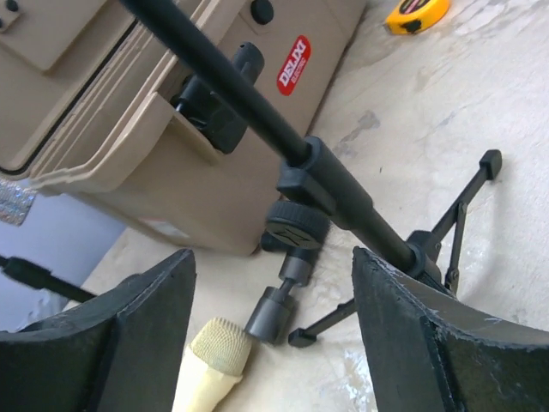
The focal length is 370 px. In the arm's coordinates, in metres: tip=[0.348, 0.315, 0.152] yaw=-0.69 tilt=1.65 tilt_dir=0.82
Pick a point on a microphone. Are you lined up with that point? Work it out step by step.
Microphone: at (216, 352)
Spot straight below the gripper: (408, 389)
Offset right in the image ≈ -0.121 m
Offset up in the image ≈ 0.044 m
Image right, in the arm's axes = (cos(yaw), sin(yaw)) = (cos(-0.69), sin(-0.69)) = (0.771, -0.637)
Image up, in the arm's axes = (-sin(yaw), cos(yaw)) = (0.637, 0.771)
Move = offset right × image right + offset up × image up = -0.121 × (0.771, -0.637) + 0.044 × (0.637, 0.771) = (-0.065, 0.111) m
Target = tip + move = (0.348, 0.315) + (-0.065, 0.111) = (0.283, 0.426) m
Length of the move = √((-0.065)² + 0.111²) = 0.129 m
Lined up (within 0.02 m)? 0.129 ≥ 0.02, so no
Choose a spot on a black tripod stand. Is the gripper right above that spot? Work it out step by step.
Black tripod stand: at (317, 184)
Spot straight below the gripper: (408, 389)
Offset right in the image ≈ 0.035 m (measured parallel to the ground, though from here the point appears left of the landing spot)
Offset up in the image ≈ 0.012 m
Image right, in the arm's axes = (cos(yaw), sin(yaw)) = (cos(-0.69), sin(-0.69)) = (0.771, -0.637)
Image up, in the arm's axes = (-sin(yaw), cos(yaw)) = (0.637, 0.771)
Move = offset right × image right + offset up × image up = 0.035 × (0.771, -0.637) + 0.012 × (0.637, 0.771) = (0.035, -0.013) m
Target = tip + move = (0.348, 0.315) + (0.035, -0.013) = (0.383, 0.302) m
Length of the move = √(0.035² + (-0.013)²) = 0.037 m
Lined up (within 0.02 m)? 0.037 ≥ 0.02, so no
